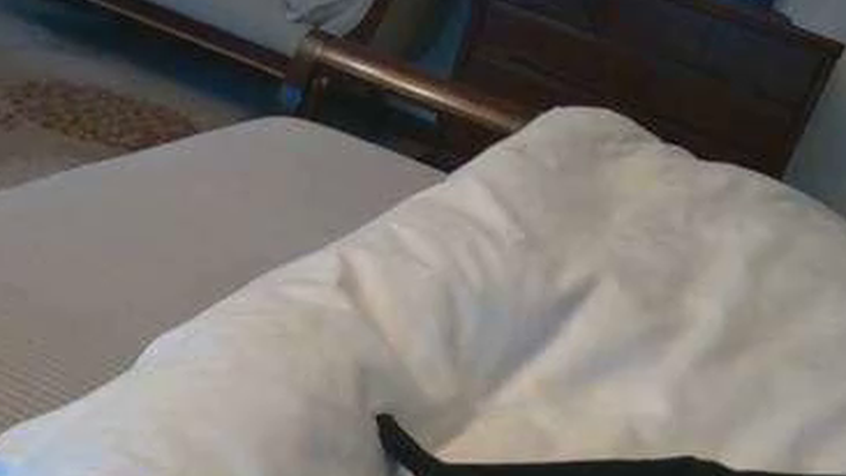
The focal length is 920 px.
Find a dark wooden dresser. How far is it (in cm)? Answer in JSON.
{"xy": [576, 24], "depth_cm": 293.9}
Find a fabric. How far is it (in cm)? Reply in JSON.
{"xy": [606, 294], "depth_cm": 73.0}
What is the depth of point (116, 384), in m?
0.38
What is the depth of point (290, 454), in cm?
36.2
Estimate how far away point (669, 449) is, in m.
0.56
